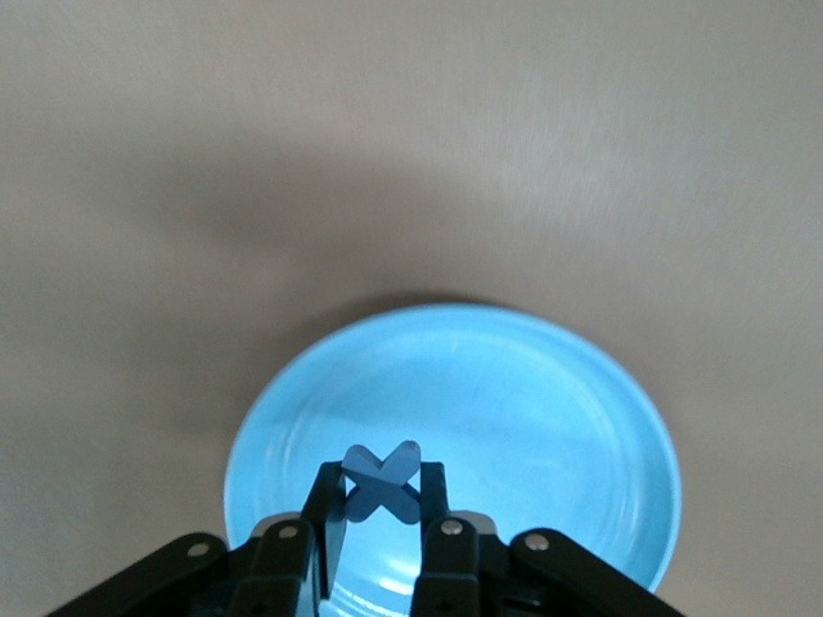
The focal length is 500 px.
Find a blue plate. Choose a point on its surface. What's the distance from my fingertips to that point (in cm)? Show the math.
Where the fingertips would meet: pixel (381, 491), depth ≈ 16.4 cm
Blue plate: pixel (547, 436), depth ≈ 22.2 cm
Forward = object depth − fingertip depth = 22.2 − 16.4 = 5.8 cm
Right of the fingertips ≈ 7.0 cm
Down from the fingertips ≈ -0.4 cm
Straight-line distance = √(forward² + right² + down²) = √(5.8² + 7.0² + (-0.4)²) = 9.1 cm
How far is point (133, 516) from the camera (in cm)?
24.4
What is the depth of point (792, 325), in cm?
21.2
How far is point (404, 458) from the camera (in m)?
0.150
